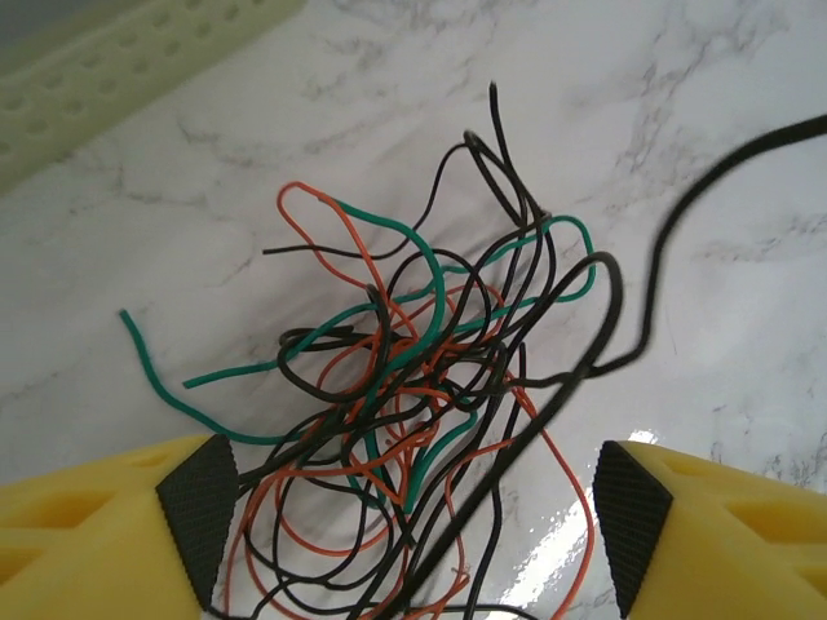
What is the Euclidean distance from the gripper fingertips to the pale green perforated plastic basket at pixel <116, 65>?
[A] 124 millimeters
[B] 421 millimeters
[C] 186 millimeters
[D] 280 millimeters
[C]
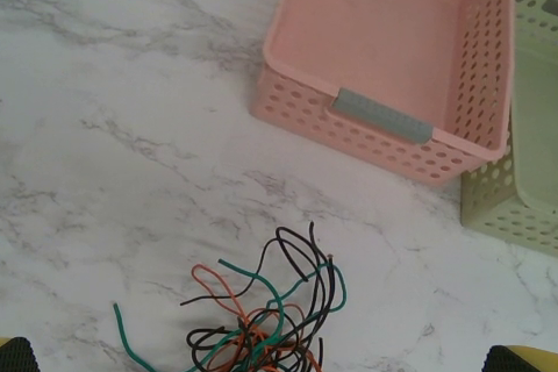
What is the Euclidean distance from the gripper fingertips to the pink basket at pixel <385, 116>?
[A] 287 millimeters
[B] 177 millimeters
[A]
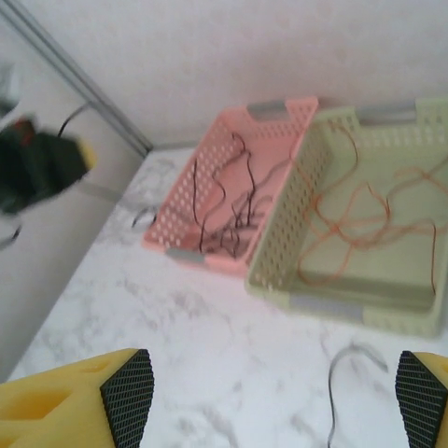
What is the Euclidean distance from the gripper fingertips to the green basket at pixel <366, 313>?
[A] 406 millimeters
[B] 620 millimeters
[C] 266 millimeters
[C]
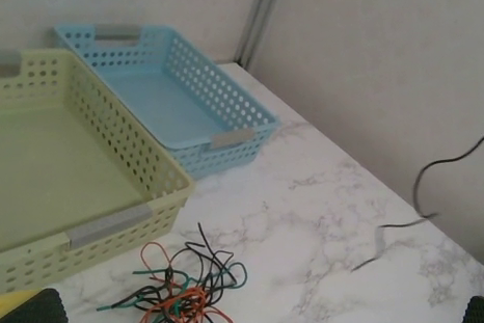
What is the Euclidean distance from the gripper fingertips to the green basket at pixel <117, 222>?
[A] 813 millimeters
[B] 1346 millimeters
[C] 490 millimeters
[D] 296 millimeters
[D]
